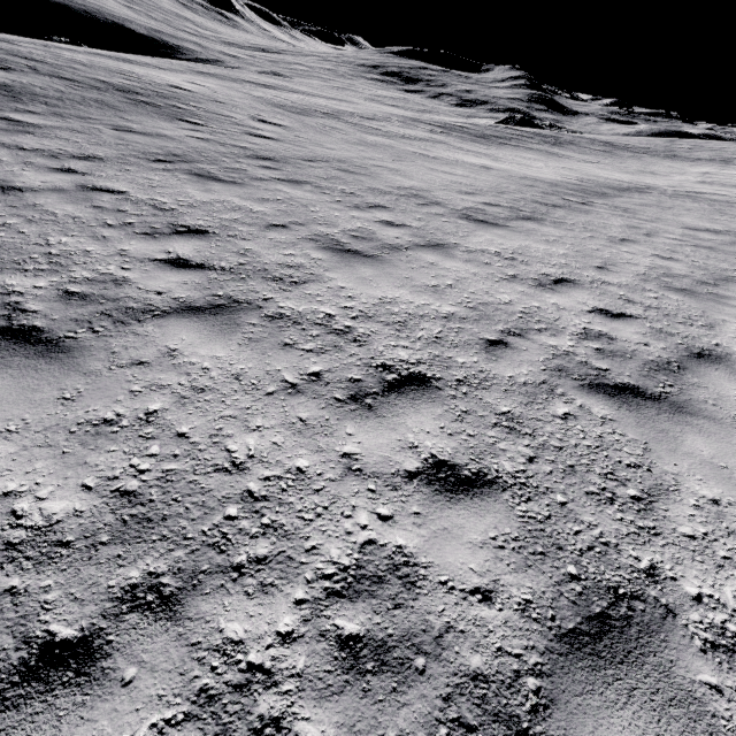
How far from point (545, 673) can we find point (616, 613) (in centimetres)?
61

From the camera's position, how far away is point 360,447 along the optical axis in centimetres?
279

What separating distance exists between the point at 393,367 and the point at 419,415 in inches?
25.5

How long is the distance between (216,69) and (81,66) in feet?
184

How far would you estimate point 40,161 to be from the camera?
6.66 metres

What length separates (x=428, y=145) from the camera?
18.2 metres

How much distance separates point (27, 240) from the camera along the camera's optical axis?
4.41 m

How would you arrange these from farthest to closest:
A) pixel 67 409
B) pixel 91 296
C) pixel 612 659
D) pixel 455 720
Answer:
pixel 91 296 > pixel 67 409 > pixel 612 659 > pixel 455 720

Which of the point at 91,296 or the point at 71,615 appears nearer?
the point at 71,615

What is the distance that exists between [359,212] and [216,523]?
6748 mm

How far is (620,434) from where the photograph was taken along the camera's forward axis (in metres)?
3.28

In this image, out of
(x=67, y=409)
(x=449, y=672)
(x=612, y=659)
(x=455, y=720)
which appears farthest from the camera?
(x=67, y=409)

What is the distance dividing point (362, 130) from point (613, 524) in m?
20.0

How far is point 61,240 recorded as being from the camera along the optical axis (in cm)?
455

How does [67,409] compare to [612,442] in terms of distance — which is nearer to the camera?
[67,409]

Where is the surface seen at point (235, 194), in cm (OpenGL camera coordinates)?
(-254, 331, -703)

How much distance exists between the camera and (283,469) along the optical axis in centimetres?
254

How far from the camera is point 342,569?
209 centimetres

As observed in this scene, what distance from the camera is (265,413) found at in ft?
9.57

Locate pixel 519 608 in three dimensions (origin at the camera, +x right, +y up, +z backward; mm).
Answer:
(847, -1349, -2061)

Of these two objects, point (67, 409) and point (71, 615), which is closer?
point (71, 615)

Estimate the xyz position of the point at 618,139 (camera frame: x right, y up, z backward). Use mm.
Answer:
(28823, 26305, -42406)

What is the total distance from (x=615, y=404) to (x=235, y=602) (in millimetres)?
3654
